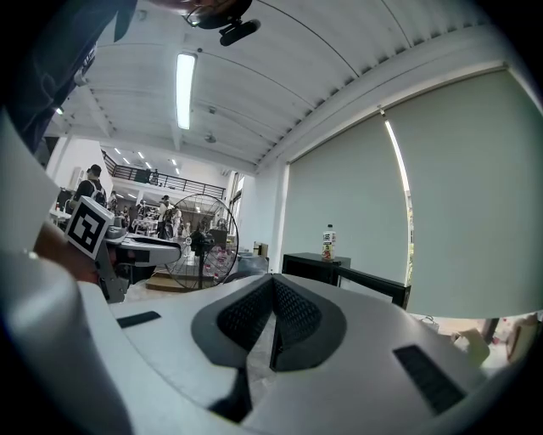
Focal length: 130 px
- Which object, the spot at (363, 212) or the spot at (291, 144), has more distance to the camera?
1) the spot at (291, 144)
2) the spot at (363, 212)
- 1
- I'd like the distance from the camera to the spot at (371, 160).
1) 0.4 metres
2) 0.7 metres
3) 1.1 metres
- 3
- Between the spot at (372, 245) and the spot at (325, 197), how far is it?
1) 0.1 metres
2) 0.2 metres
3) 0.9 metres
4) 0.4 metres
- 3
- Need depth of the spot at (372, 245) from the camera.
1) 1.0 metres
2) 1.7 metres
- 1
